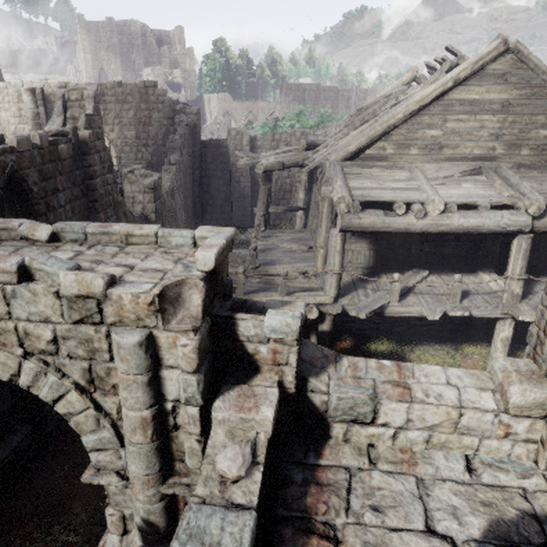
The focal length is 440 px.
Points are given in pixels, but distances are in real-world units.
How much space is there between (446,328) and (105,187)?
474 inches

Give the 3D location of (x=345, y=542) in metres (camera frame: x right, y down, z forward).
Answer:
(0.83, 3.14, 4.98)

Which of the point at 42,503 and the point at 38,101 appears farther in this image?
the point at 38,101

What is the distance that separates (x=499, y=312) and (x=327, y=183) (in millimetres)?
5712

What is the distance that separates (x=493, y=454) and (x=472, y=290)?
6904 mm

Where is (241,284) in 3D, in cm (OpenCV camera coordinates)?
(-87, 33, 1170)

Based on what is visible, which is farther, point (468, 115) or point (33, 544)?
point (468, 115)

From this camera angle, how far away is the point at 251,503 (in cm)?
462

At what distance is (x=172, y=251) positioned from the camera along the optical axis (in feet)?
21.0

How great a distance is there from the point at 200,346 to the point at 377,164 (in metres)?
9.60

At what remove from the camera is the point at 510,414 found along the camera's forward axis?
608 cm

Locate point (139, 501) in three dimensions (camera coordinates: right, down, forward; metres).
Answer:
(-1.83, 3.11, 5.70)

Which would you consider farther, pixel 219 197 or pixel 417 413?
pixel 219 197

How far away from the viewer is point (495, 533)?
517 centimetres

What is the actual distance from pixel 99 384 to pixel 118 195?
40.7 feet

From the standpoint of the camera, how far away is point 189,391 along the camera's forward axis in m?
5.26

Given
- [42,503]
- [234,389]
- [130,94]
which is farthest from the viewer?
[130,94]

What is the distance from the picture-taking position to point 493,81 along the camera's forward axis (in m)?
12.5

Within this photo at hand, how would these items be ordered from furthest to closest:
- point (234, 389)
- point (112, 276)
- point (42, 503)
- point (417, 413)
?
point (42, 503) → point (417, 413) → point (234, 389) → point (112, 276)

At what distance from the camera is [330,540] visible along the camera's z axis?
196 inches

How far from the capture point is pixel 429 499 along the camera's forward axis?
5.62 m

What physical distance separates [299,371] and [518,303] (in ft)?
25.9

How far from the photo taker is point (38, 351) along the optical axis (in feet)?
17.7
